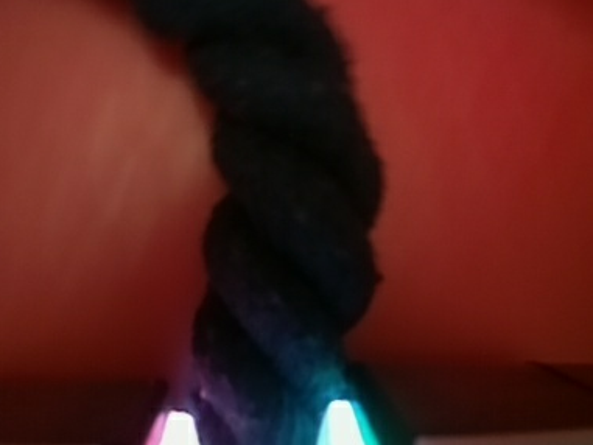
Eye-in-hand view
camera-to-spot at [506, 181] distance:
7.5 centimetres
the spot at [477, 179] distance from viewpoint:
7.4 centimetres
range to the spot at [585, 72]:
7.7 centimetres
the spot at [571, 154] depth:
7.7 centimetres
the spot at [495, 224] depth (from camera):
7.5 centimetres
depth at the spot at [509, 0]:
7.4 centimetres
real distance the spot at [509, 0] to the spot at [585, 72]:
1.6 centimetres
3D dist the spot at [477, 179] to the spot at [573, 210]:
1.6 centimetres
